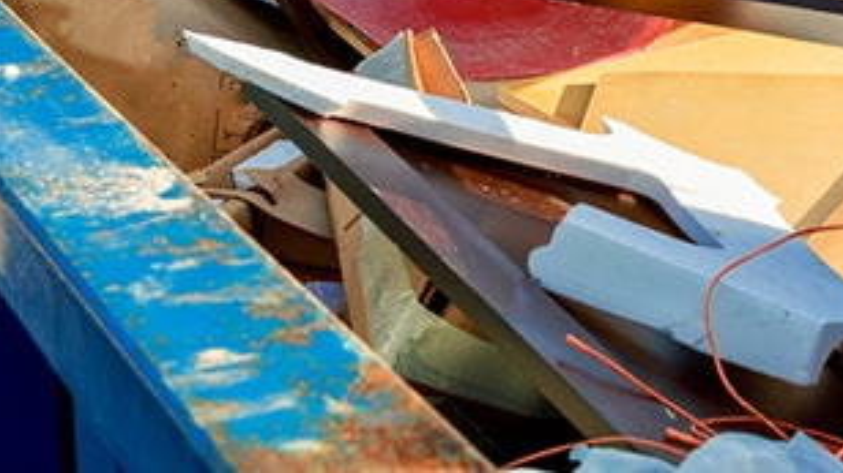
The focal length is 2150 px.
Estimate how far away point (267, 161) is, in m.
2.727
